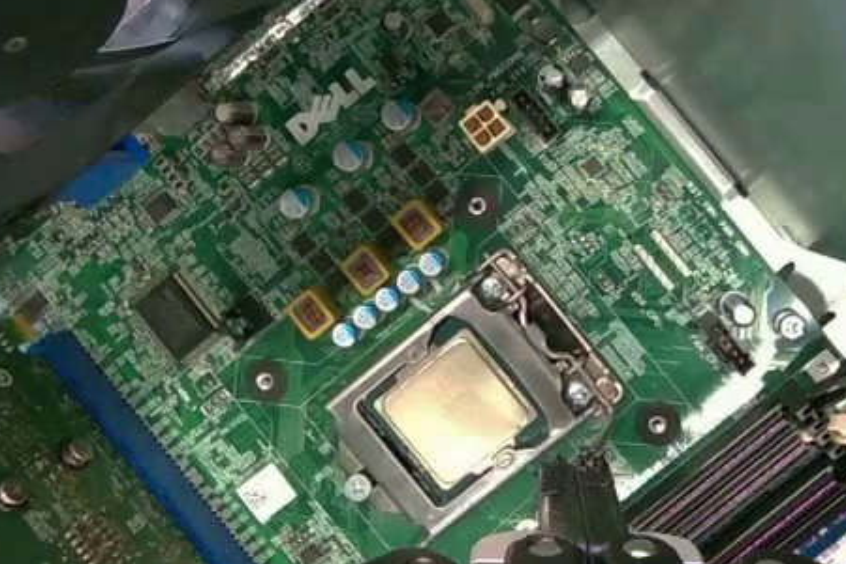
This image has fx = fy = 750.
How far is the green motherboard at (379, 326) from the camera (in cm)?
20.6
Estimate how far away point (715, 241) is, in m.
0.198
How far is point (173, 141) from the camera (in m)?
0.203
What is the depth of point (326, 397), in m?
0.202
